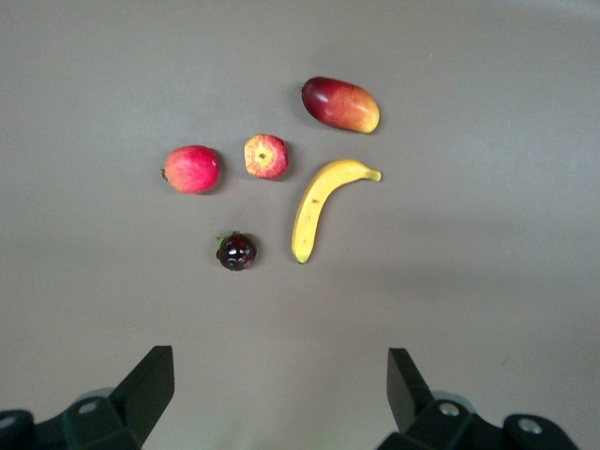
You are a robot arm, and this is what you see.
Going by the picture, should the plain red fruit at (190,171) be shifted left or right to make it less off-centre?
A) right
B) left
A) right
If this shot were printed on clear film and looked at from the back, would the plain red fruit at (190,171) appear on the left or right of the long curved yellow banana?
A) right
B) left
A) right
